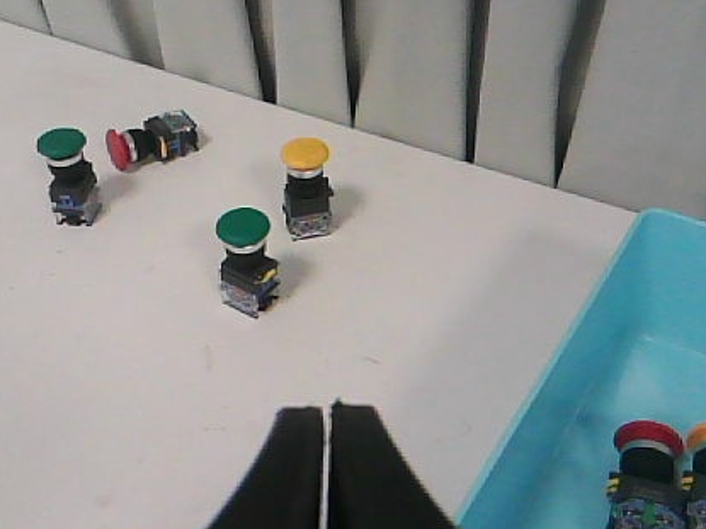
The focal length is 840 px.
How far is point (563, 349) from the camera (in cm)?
45.3
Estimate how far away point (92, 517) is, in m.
0.510
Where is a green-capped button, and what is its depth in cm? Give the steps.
Pixel: (58, 143)
Opposite edges: (38, 144), (84, 144)
Size in the image = 84 - 38 = 46 px
True size ≈ 3.7 cm
Distance from the camera = focal length × true size / size in the image = 840 × 3.7 / 46 = 67.6 cm
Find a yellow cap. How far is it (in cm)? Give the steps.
Pixel: (307, 152)
Opposite edges: (281, 154), (329, 154)
Size in the image = 329 - 281 = 48 px
True size ≈ 3.8 cm
Distance from the camera = focal length × true size / size in the image = 840 × 3.8 / 48 = 66.5 cm
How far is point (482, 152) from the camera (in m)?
0.759
